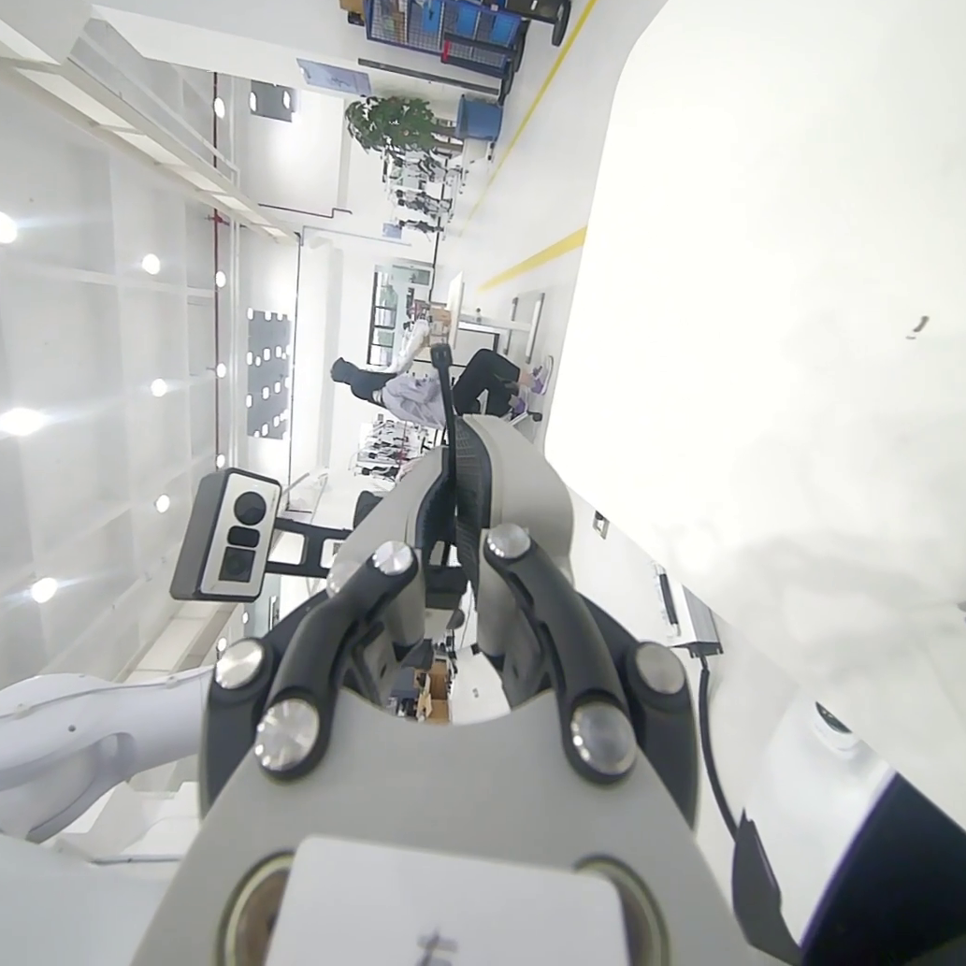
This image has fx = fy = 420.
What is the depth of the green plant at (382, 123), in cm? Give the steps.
Actual size ≈ 109.4 cm
Edges: (347, 123), (438, 123)
Size in the image = 438 − 347 = 91 px
Depth = focal length × actual size ÷ size in the image = 420 × 109.4 ÷ 91 = 504.9 cm
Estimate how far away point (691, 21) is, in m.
0.435
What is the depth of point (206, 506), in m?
0.220
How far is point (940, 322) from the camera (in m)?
0.204
